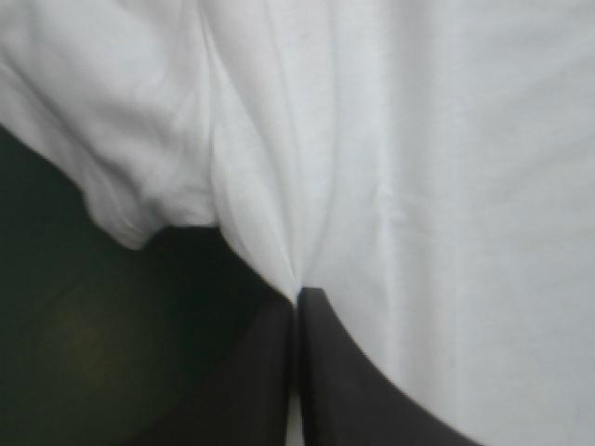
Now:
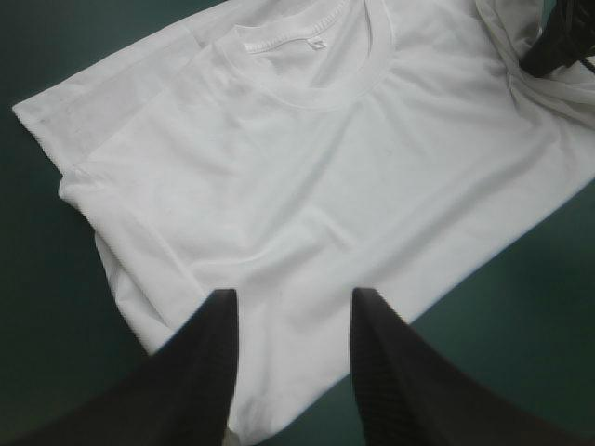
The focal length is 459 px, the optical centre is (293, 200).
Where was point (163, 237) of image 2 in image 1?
out of view
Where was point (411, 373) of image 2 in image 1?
on the gripper
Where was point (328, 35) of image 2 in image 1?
out of view
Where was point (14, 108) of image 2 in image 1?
out of view
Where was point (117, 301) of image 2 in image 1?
out of view
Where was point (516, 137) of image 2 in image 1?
out of view
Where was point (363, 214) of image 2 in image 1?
out of view
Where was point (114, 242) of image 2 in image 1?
out of view
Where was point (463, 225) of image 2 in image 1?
out of view
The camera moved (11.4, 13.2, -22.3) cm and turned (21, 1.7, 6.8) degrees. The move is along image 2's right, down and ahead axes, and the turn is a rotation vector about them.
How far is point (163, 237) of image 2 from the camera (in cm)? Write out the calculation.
Same point in image 1: out of view, so can't triangulate
Estimated depth ≈ 34.6 cm
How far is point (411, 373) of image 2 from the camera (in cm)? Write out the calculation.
Same point in image 1: it moves with the camera, so can't triangulate
Estimated depth ≈ 7.8 cm
